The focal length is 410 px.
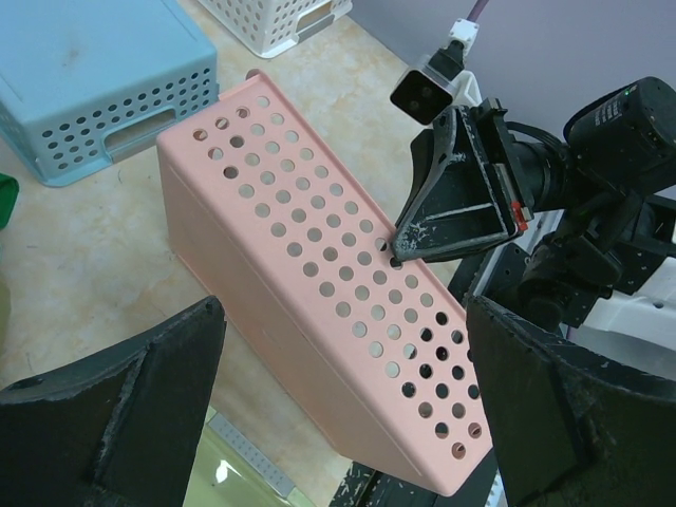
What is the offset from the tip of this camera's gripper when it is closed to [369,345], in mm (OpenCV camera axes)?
(14, 33, 85)

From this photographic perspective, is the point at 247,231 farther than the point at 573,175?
No

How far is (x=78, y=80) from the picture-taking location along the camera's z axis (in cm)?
35.1

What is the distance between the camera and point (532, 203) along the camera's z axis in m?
0.27

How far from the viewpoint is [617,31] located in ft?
1.67

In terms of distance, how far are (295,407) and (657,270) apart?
0.33 m

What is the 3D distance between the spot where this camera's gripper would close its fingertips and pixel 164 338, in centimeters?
6.5

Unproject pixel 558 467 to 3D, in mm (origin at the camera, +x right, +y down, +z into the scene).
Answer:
(44, 44, 84)

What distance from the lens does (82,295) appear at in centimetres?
37.1

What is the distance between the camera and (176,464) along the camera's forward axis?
0.358 ft

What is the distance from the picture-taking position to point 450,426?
0.770ft

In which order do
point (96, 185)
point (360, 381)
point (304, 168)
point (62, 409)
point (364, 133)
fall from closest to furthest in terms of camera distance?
1. point (62, 409)
2. point (360, 381)
3. point (304, 168)
4. point (96, 185)
5. point (364, 133)

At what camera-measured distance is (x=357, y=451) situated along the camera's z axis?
32.4cm

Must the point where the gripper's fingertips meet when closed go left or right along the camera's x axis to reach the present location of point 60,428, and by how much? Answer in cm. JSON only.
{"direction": "left", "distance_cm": 4.7}

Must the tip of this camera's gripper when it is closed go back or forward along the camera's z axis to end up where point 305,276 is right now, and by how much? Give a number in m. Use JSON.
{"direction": "forward", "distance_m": 0.085}

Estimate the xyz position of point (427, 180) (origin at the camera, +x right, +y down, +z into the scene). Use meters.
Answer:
(0.057, -0.050, 0.278)

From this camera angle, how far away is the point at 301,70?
552 mm

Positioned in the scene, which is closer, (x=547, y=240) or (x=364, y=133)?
(x=547, y=240)

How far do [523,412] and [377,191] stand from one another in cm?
43.9

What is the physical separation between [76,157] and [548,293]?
47.5cm

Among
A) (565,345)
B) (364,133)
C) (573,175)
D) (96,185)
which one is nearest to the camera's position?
(565,345)

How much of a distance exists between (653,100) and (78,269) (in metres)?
0.47

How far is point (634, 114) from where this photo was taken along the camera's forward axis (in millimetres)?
254

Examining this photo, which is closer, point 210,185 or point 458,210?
point 210,185

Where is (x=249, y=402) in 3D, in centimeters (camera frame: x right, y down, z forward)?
(-8.9, 14.1, 38.9)

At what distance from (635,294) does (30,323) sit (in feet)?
1.71

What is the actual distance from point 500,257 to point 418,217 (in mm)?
328
